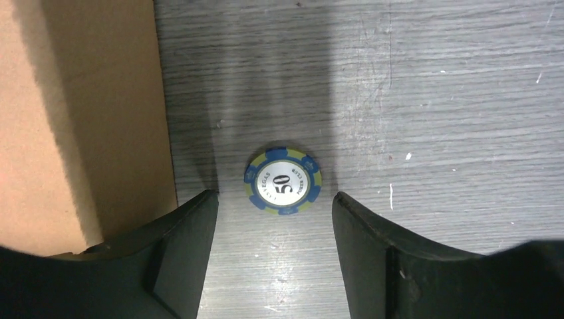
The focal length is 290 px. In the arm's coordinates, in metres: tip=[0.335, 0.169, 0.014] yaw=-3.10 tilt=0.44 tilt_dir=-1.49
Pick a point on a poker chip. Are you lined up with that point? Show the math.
Poker chip: pixel (282, 173)
Going straight down, the gripper lands at: (272, 196)
Error right in the image ≈ 0.006 m
Error up in the image ≈ 0.014 m
Image right, in the arm's axes = (cos(yaw), sin(yaw)) = (cos(-3.10), sin(-3.10)) = (-0.999, -0.042)
Image up, in the arm's axes = (-sin(yaw), cos(yaw)) = (0.042, -0.999)
Move = error right × image right + error up × image up = 0.006 × (-0.999, -0.042) + 0.014 × (0.042, -0.999) = (-0.005, -0.014) m
Target = tip + move = (0.335, 0.169) + (-0.005, -0.014) = (0.330, 0.155) m
Length of the move = √((-0.005)² + (-0.014)²) = 0.015 m
Lined up (within 0.02 m)? 0.015 < 0.02, so yes
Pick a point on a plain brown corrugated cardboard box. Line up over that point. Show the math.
Plain brown corrugated cardboard box: pixel (87, 181)
Going straight down, the gripper lands at: (272, 196)
Error right in the image ≈ -0.053 m
Error up in the image ≈ 0.038 m
Image right, in the arm's axes = (cos(yaw), sin(yaw)) = (cos(-3.10), sin(-3.10)) = (-0.999, -0.042)
Image up, in the arm's axes = (-sin(yaw), cos(yaw)) = (0.042, -0.999)
Move = error right × image right + error up × image up = -0.053 × (-0.999, -0.042) + 0.038 × (0.042, -0.999) = (0.055, -0.036) m
Target = tip + move = (0.335, 0.169) + (0.055, -0.036) = (0.390, 0.133) m
Length of the move = √(0.055² + (-0.036)²) = 0.066 m
Already lined up (within 0.02 m)? 0.066 ≥ 0.02, so no
